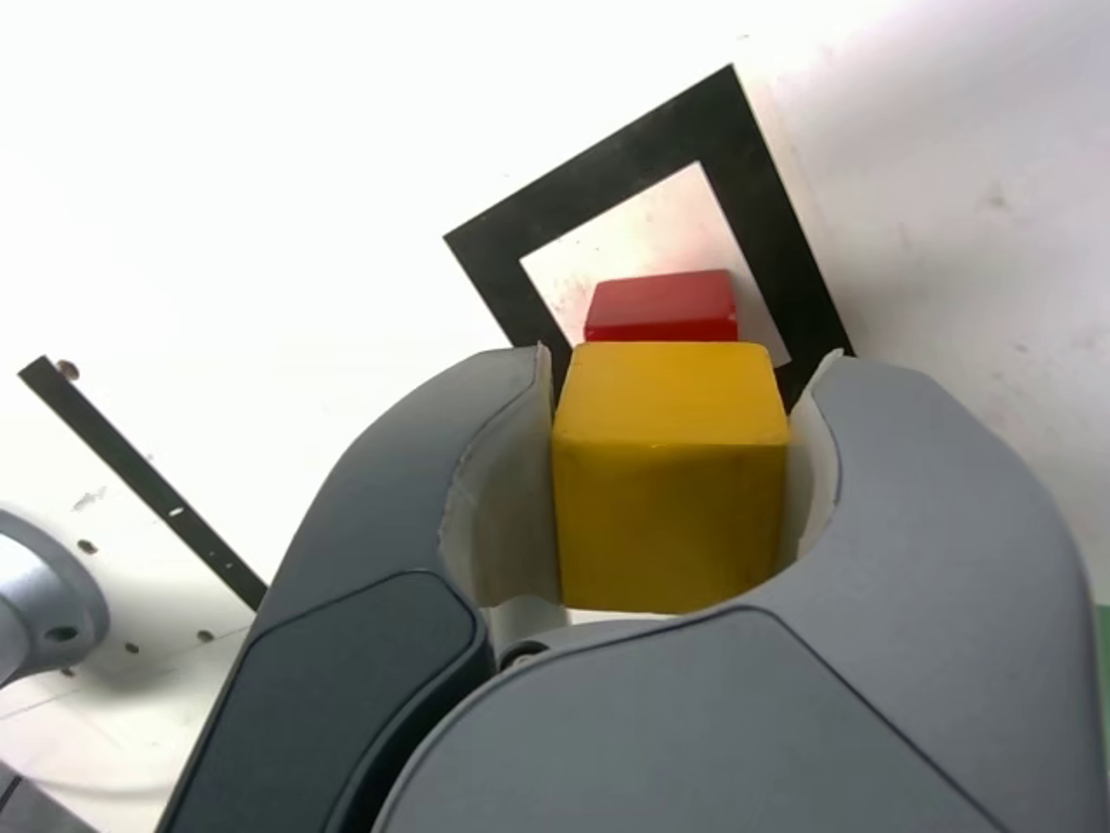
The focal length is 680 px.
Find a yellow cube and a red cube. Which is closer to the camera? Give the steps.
Yellow cube: pixel (668, 472), depth ≈ 11.0 cm
Red cube: pixel (661, 309), depth ≈ 18.2 cm
Compare the depths: 11.0 < 18.2
Closer: yellow cube
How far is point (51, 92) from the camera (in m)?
0.212
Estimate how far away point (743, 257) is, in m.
0.203
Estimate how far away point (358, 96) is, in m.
0.197
